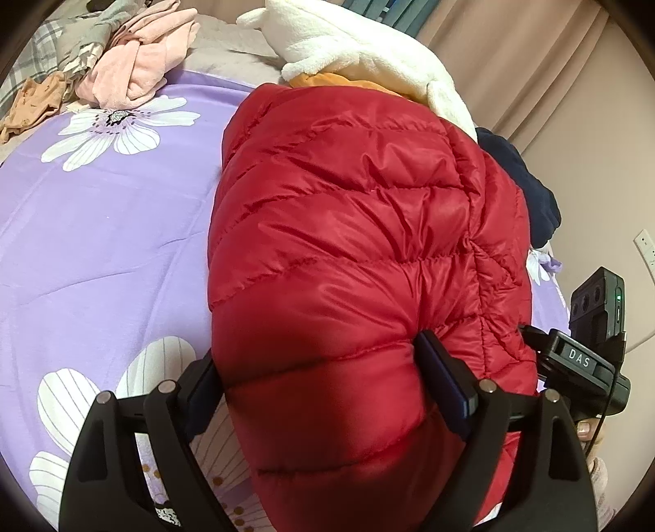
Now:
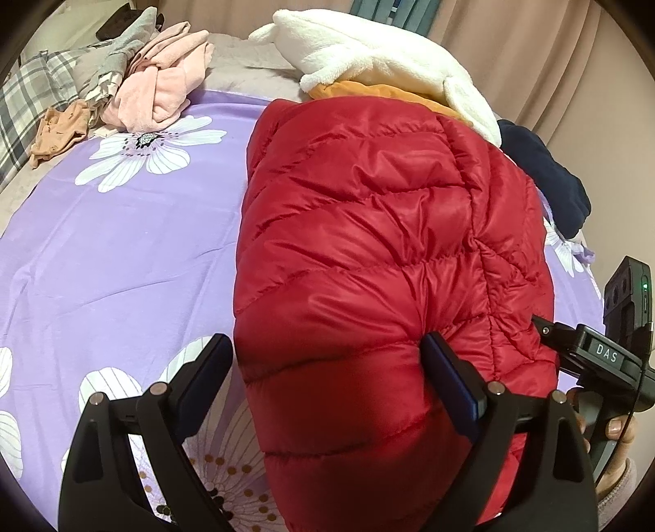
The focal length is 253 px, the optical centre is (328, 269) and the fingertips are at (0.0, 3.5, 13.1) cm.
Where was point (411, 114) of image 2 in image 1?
[417, 113]
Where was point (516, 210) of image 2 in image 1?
[507, 216]
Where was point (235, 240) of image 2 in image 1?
[204, 229]
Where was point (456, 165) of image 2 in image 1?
[456, 168]
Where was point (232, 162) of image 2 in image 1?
[202, 146]
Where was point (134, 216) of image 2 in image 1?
[98, 198]
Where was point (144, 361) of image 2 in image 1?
[103, 362]
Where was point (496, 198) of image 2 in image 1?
[490, 203]
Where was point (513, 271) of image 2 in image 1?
[504, 274]
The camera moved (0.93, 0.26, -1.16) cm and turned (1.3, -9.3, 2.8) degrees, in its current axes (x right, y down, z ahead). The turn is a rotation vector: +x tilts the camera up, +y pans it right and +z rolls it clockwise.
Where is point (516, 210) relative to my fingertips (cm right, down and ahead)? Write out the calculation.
Match in image 1: (507, 216)
Lens distortion: too large to triangulate
Estimated depth ≈ 11.4 cm
Right of the camera ≈ 10.9 cm
Down from the camera ≈ -3.4 cm
Offset = (right, down, depth) − fingertips = (10.9, -3.4, 11.4) − (0.0, 3.5, 13.1) = (10.9, -6.9, -1.7) cm
If I closed now, would that point be between the fingertips? no
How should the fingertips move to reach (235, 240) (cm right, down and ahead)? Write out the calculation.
Match in image 1: (204, 229)
Lens distortion: too large to triangulate
Estimated depth ≈ 21.6 cm
Right of the camera ≈ -8.4 cm
Down from the camera ≈ -2.6 cm
Offset = (right, down, depth) − fingertips = (-8.4, -2.6, 21.6) − (0.0, 3.5, 13.1) = (-8.4, -6.1, 8.5) cm
If I closed now, would that point be between the fingertips? no
